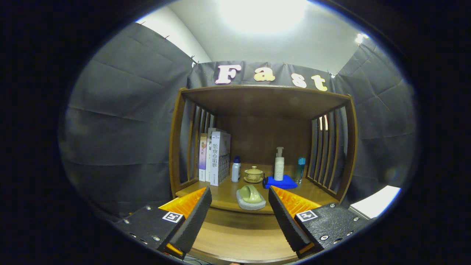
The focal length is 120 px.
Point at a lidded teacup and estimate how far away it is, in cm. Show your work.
Location: (253, 174)
Edges: (244, 174), (264, 174)
Apparent span = 264 - 244 = 20 px
True span ≈ 8.6 cm
Distance = focal length * true span / apparent span = 120 * 8.6 / 20 = 51.6 cm
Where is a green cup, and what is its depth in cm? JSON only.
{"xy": [251, 194], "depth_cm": 28.9}
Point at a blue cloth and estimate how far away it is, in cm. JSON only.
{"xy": [280, 182], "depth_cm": 45.1}
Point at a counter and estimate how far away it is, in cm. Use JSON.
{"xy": [224, 195], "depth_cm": 35.9}
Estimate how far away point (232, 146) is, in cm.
63.0
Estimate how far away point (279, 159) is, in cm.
52.1
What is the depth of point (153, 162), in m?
0.725
